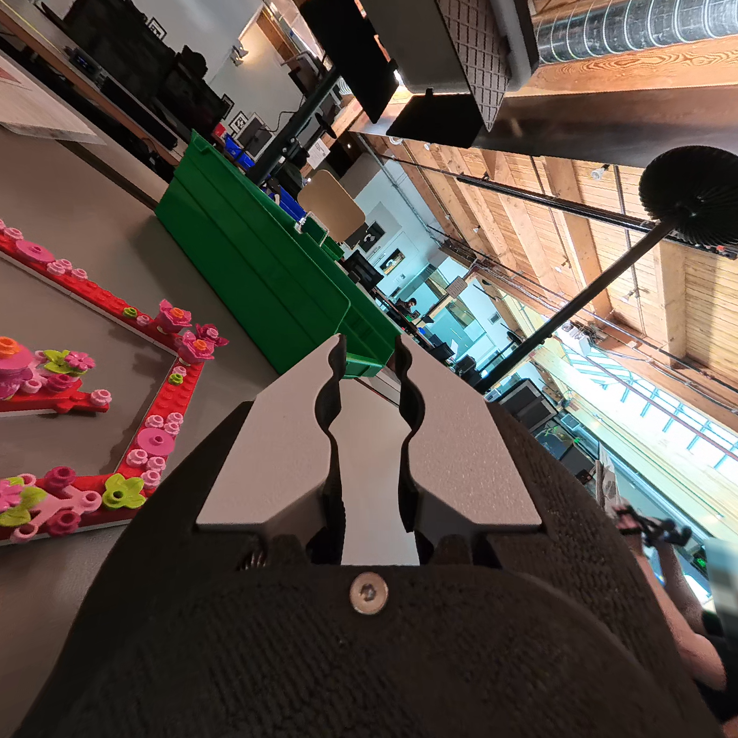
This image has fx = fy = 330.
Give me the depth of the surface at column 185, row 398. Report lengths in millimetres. Estimated at 191 mm.
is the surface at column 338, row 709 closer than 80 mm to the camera yes
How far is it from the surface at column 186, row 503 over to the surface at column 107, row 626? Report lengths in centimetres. Around 2.1 cm.
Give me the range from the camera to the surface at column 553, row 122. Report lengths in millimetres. The camera is 2386 mm from the surface at column 553, row 122.
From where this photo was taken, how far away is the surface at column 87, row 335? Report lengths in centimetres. 18.1 cm from the camera.
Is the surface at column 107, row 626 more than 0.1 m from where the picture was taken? no
